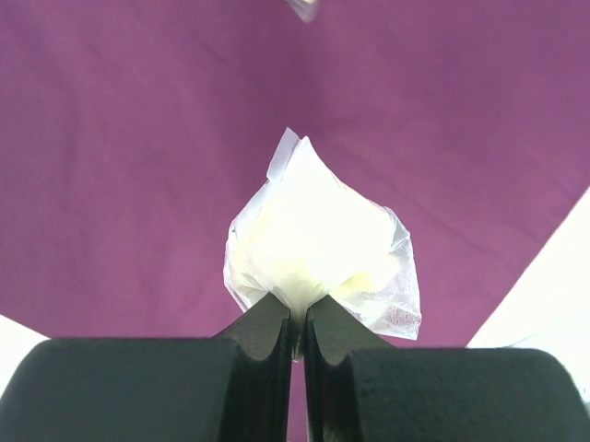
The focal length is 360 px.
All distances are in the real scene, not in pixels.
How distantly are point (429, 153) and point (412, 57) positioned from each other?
0.303 feet

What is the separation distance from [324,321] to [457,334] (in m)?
0.393

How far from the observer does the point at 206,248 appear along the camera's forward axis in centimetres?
34.6

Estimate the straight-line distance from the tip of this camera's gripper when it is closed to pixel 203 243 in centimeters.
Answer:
21.6

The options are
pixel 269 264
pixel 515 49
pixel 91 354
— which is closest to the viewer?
pixel 91 354

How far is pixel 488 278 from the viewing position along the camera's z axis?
1.340ft

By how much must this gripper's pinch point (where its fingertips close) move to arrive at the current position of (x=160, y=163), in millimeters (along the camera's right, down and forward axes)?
(-124, -74, 171)

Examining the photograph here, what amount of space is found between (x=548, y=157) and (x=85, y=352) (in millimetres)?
460

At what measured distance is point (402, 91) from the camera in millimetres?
341

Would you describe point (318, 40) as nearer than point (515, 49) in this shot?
Yes

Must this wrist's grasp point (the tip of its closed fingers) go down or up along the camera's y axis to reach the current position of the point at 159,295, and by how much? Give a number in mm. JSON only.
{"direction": "down", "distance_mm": 49}

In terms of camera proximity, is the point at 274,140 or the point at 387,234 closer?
the point at 387,234

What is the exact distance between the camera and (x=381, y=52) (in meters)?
0.329

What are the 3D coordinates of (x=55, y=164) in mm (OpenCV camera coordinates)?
(-210, -51, 305)

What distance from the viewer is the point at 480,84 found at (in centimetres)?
35.2

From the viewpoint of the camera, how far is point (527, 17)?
344 mm

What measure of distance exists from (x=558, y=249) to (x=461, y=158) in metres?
0.173

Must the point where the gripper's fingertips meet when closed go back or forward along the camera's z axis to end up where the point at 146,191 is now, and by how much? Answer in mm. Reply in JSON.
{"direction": "forward", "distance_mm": 174}

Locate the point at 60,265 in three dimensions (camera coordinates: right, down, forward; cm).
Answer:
(-22.1, 3.9, 32.6)

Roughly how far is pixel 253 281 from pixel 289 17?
277 mm

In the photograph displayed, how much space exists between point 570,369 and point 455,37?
0.439 meters

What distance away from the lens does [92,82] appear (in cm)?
29.4

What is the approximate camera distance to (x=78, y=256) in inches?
12.87

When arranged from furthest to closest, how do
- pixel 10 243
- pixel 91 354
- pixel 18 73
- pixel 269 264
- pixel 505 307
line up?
pixel 505 307 > pixel 10 243 > pixel 18 73 > pixel 269 264 > pixel 91 354

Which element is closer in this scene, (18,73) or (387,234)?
(387,234)

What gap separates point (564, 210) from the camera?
1.324 feet

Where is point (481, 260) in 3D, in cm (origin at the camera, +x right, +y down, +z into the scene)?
(20.2, 4.1, 40.1)
